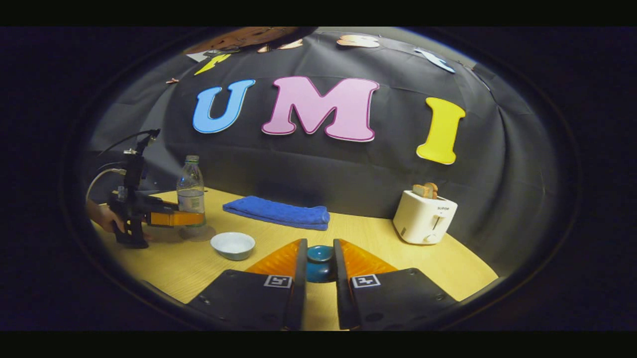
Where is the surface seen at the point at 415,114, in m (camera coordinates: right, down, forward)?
(0.347, -0.284, 0.446)

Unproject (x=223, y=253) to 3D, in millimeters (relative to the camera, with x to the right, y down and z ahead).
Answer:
(-174, 146, 222)

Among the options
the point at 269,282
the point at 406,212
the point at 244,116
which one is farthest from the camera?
the point at 244,116

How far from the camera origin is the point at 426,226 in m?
0.319

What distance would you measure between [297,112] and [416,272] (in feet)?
1.888

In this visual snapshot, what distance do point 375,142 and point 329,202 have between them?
29.7 cm

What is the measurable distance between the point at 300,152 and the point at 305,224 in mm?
279

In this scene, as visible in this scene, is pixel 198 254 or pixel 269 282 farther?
pixel 198 254

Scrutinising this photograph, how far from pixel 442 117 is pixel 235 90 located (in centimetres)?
87.5

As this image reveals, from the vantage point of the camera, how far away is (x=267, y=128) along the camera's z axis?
0.533 m

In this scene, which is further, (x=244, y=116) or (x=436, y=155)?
(x=244, y=116)

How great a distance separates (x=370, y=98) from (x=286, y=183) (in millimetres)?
475

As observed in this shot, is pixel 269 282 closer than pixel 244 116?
Yes

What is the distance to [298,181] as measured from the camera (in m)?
0.579

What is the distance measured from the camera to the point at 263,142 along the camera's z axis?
0.555 m

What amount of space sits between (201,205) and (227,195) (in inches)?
15.66

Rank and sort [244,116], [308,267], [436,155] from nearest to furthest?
1. [308,267]
2. [436,155]
3. [244,116]

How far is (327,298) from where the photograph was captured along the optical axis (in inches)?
6.85

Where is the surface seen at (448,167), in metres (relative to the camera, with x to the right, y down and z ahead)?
(0.493, -0.069, 0.457)

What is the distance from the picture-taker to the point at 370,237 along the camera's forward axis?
1.340 ft

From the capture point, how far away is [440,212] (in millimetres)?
299

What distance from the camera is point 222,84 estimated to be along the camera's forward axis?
20.45 inches

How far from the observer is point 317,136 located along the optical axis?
1.712 feet
